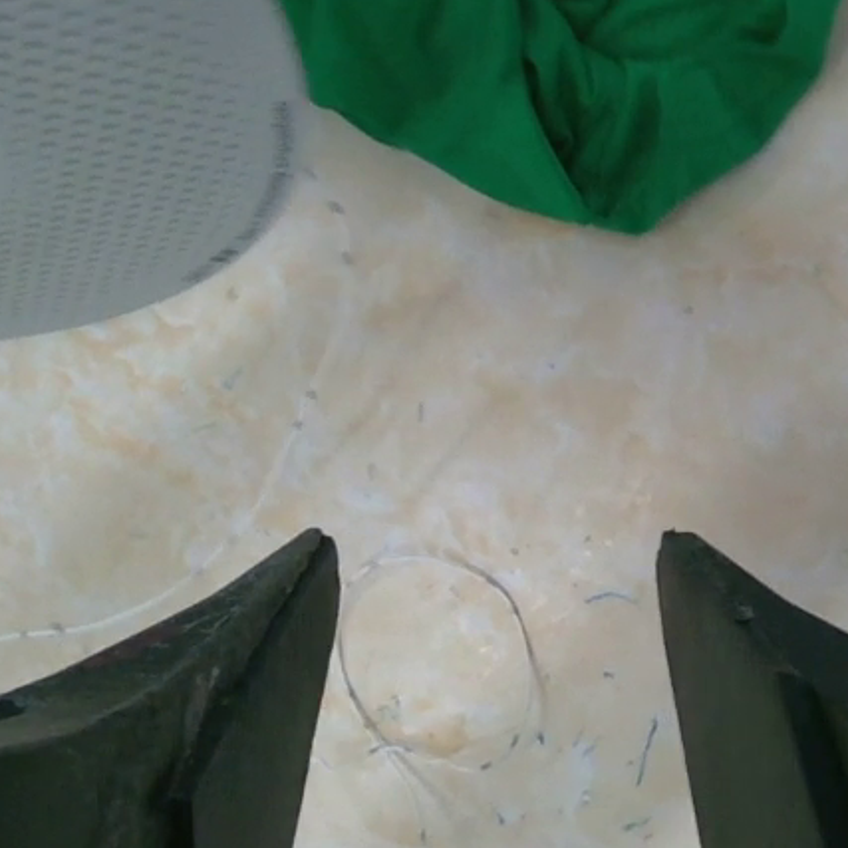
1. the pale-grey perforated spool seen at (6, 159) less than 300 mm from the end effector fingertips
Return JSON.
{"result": true}
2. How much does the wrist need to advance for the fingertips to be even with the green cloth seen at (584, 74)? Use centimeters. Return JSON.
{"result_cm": 21.3}
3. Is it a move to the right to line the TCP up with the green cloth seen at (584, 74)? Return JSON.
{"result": true}
